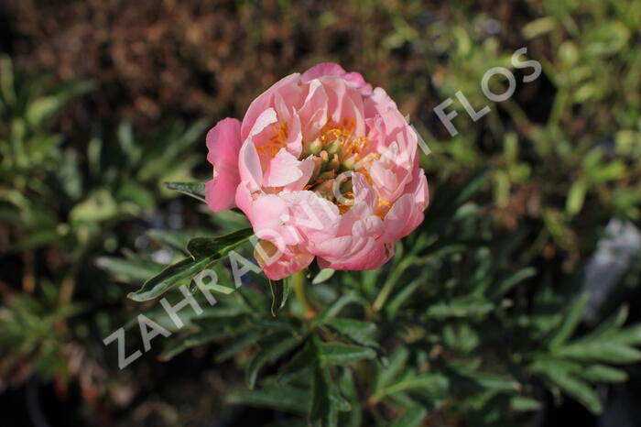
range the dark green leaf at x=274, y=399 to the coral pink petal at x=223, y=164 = 21cm
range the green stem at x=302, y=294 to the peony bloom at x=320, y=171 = 8cm
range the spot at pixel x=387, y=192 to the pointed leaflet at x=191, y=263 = 9cm
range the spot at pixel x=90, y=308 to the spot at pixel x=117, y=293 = 4cm
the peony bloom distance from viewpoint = 45cm
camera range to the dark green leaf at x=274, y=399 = 58cm
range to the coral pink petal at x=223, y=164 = 43cm
